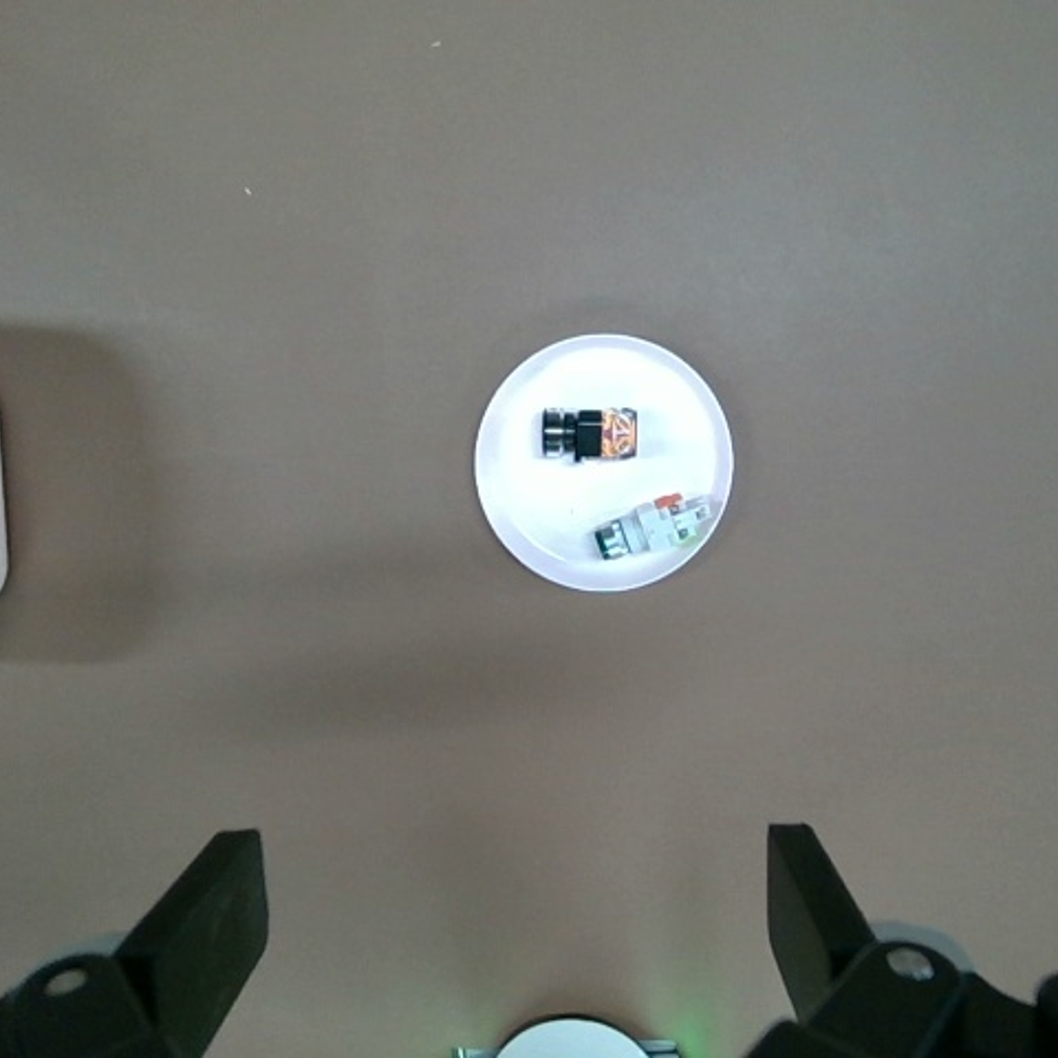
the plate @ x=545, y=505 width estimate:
186 mm
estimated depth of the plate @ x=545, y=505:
631 mm
